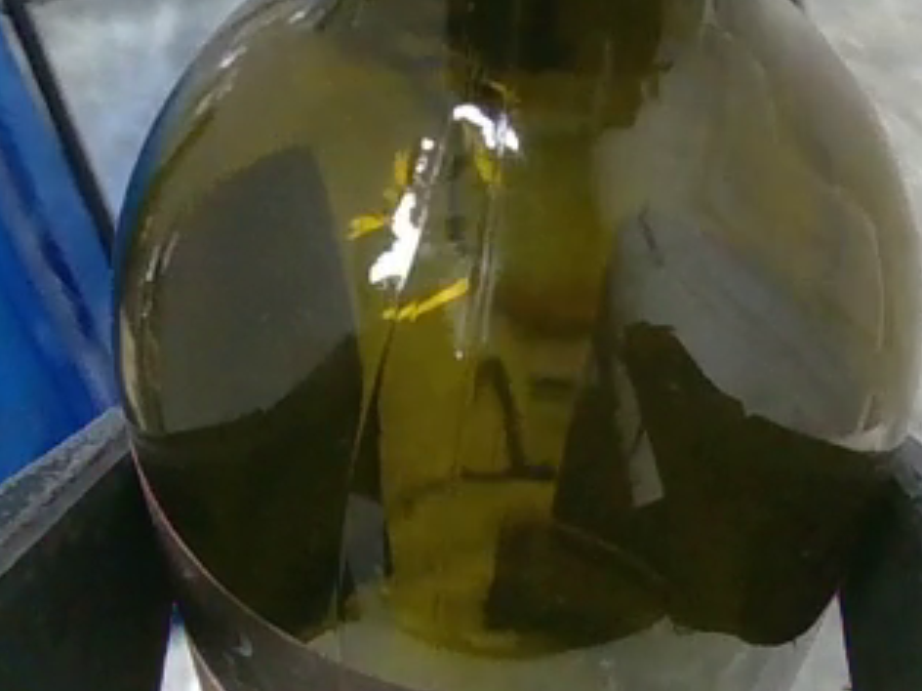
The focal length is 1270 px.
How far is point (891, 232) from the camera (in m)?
0.102
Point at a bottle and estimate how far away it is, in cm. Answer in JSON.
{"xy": [516, 241], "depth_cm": 8.4}
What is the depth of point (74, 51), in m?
0.407
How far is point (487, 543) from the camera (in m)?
0.091
